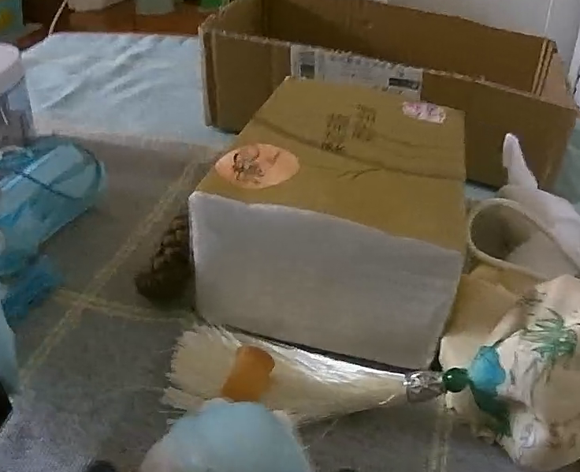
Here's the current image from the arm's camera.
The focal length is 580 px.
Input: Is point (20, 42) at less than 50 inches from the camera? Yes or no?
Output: yes
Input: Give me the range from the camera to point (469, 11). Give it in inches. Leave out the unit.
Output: 37.6
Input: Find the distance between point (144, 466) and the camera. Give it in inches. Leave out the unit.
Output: 5.4
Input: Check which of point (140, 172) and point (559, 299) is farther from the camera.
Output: point (140, 172)
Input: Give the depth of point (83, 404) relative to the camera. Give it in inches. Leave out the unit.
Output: 7.6
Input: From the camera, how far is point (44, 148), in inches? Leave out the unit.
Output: 10.5
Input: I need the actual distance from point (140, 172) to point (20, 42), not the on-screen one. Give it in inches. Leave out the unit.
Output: 22.8
